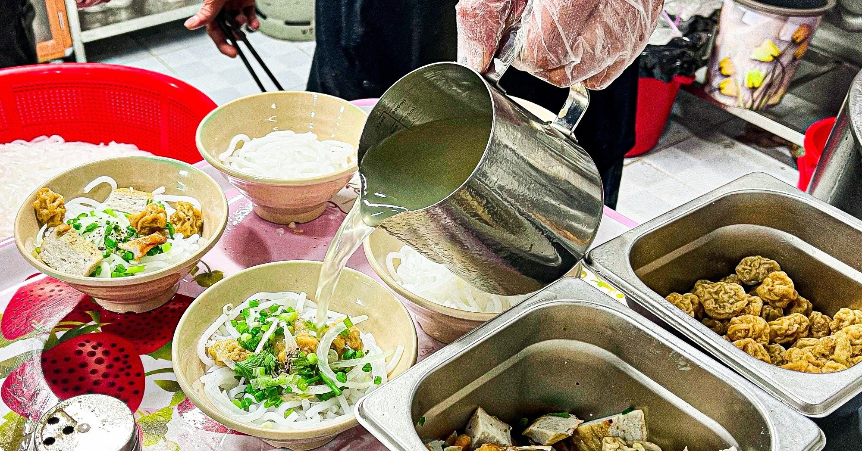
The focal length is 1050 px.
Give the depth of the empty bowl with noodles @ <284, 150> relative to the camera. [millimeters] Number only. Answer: 984
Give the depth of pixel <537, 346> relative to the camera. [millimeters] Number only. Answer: 786
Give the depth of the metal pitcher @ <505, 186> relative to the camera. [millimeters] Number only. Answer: 723
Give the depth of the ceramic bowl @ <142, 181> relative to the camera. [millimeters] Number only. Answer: 954
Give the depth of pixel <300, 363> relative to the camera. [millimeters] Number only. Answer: 789
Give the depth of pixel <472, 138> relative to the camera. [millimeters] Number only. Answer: 781
